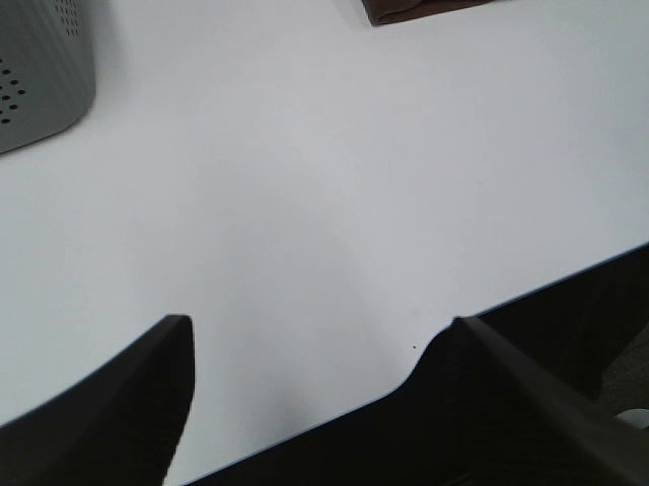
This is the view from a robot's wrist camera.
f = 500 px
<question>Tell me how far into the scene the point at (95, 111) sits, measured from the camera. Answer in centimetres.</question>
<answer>approximately 40.4 centimetres</answer>
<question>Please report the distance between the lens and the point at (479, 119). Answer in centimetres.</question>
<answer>approximately 41.9 centimetres</answer>
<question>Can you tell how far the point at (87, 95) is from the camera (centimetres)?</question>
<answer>approximately 39.2 centimetres</answer>
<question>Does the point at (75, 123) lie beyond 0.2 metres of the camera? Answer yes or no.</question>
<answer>yes</answer>
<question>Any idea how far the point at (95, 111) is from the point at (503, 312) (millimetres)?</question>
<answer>approximately 348 millimetres</answer>
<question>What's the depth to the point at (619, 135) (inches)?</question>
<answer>approximately 16.4 inches</answer>
